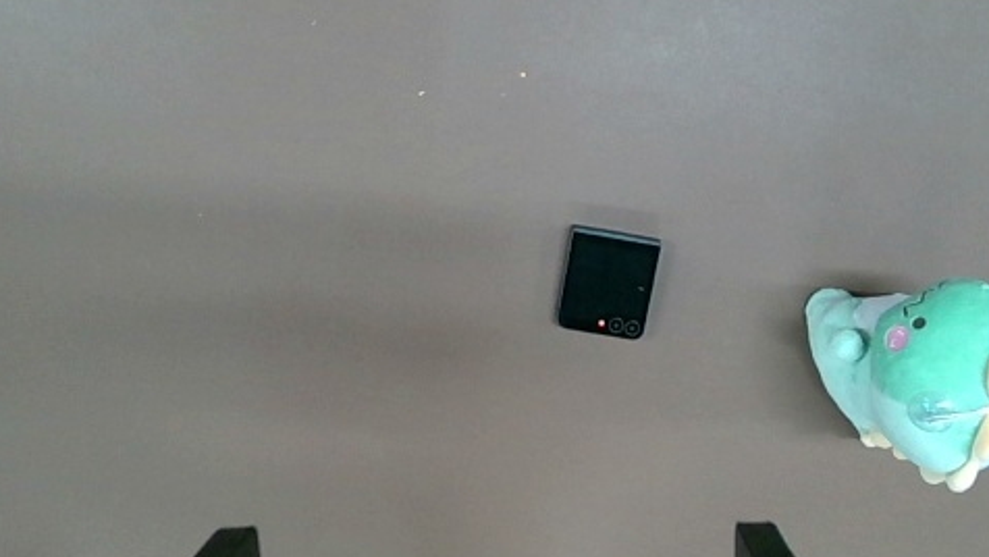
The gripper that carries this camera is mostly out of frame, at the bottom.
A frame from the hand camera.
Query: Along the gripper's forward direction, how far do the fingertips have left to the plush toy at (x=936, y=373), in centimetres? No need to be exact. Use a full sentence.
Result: The axial distance from the jaws to the plush toy at (x=936, y=373) is 32 cm.
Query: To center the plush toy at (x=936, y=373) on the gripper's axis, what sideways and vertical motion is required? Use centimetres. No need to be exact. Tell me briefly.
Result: It's 25 cm to the right and 6 cm down.
